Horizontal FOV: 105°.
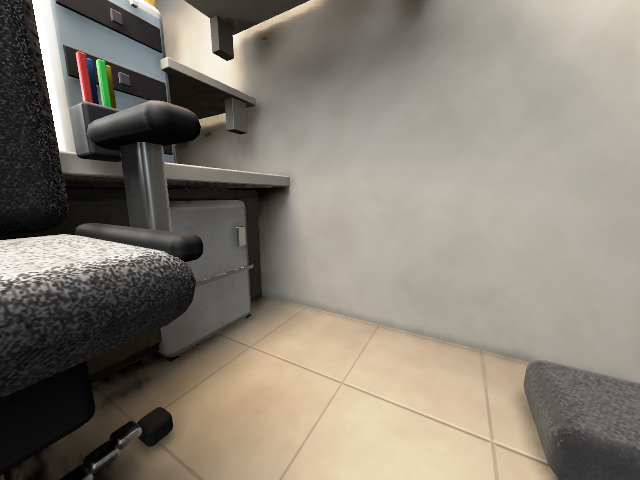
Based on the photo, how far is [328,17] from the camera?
1.18 meters

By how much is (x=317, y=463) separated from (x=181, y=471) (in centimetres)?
33.5

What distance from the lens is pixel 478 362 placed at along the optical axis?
1.00m

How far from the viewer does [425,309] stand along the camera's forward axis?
117.0 centimetres

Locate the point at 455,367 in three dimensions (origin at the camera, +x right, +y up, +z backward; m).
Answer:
(0.533, -0.502, -0.972)

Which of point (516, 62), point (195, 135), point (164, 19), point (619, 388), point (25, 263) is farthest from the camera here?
point (164, 19)

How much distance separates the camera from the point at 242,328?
4.154 feet

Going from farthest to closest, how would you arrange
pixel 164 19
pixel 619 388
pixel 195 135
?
pixel 164 19
pixel 619 388
pixel 195 135

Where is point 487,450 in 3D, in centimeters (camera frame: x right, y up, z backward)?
(44.4, -55.8, -65.5)

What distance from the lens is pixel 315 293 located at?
4.824ft

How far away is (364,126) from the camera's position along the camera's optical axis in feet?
3.87

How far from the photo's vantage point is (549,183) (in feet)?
2.92

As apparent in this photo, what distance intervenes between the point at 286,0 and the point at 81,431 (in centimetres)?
182.7

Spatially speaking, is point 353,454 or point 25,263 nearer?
point 25,263

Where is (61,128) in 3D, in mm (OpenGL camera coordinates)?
(-837, 361, -800)

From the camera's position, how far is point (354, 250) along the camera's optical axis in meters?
1.30

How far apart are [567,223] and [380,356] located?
85.0 centimetres

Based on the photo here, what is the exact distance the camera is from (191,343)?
1.08 metres

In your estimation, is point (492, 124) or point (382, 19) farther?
point (382, 19)

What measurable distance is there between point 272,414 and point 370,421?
300 mm

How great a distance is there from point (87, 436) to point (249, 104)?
1521 mm

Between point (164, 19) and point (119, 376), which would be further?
point (164, 19)

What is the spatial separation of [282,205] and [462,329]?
3.689ft
